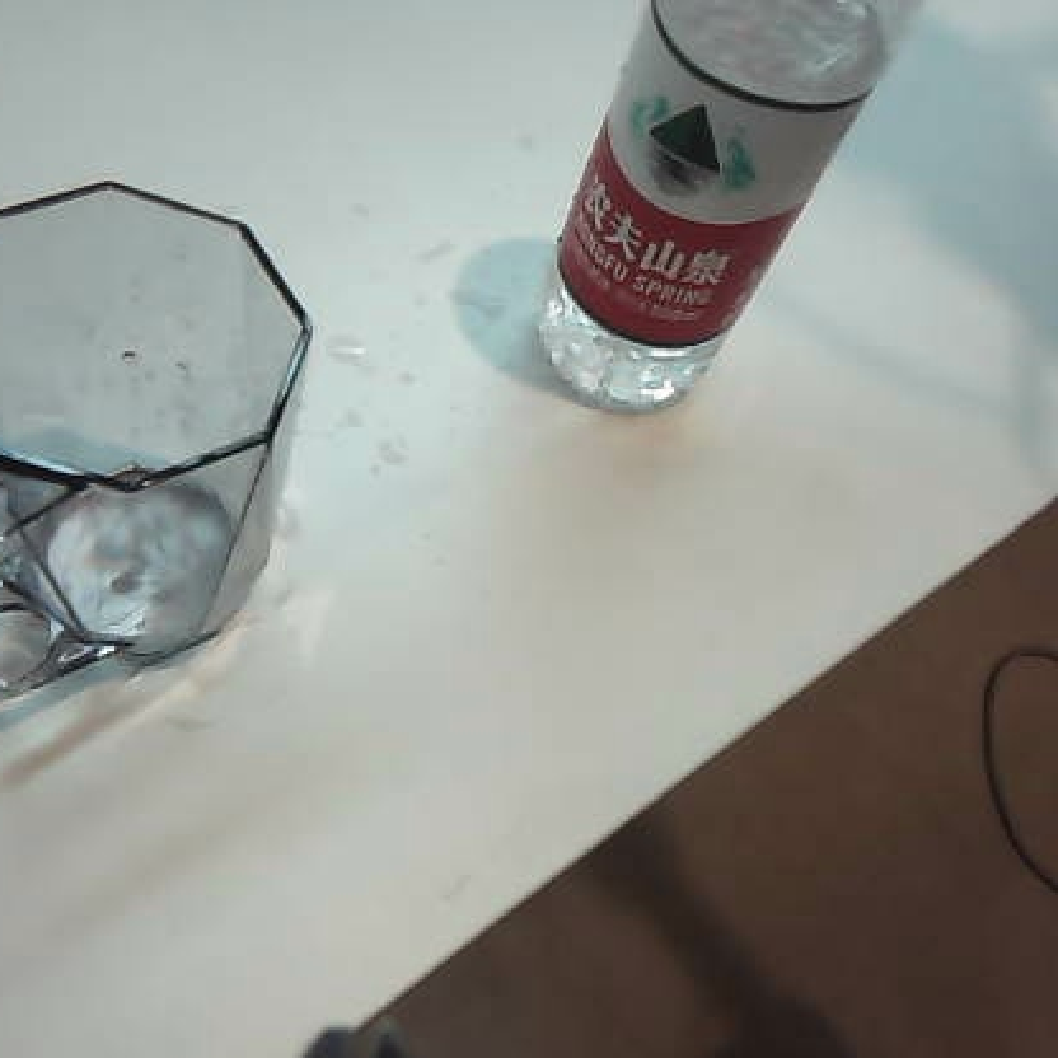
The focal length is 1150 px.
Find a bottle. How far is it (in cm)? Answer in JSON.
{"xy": [741, 95], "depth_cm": 28.5}
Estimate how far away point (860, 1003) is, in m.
1.117
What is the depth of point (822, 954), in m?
1.129
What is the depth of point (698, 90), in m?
0.287
